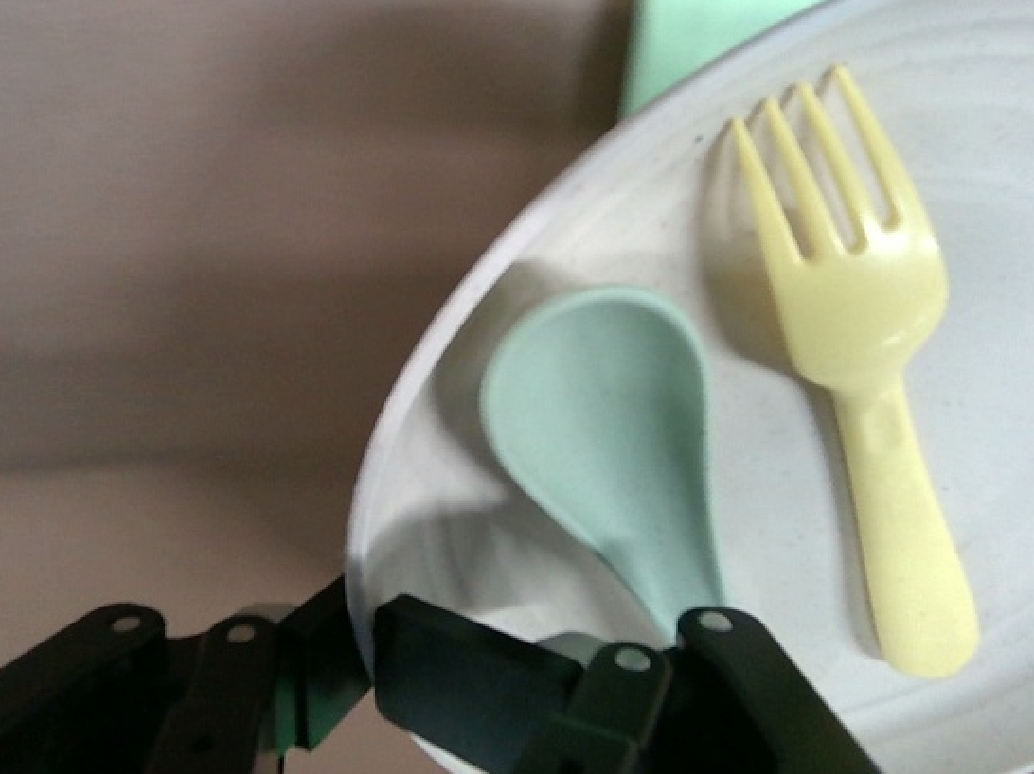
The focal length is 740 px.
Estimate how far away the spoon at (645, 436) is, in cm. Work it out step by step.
Actual span ≈ 3.8 cm
Edge pixels: (557, 523), (703, 379)
Span in pixels = √((703 − 557)² + (523 − 379)²) = 205 px
Depth = focal length × actual span / span in pixels = 740 × 3.8 / 205 = 13.7 cm
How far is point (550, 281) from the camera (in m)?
0.126
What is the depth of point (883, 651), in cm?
16.6
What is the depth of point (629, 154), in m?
0.097
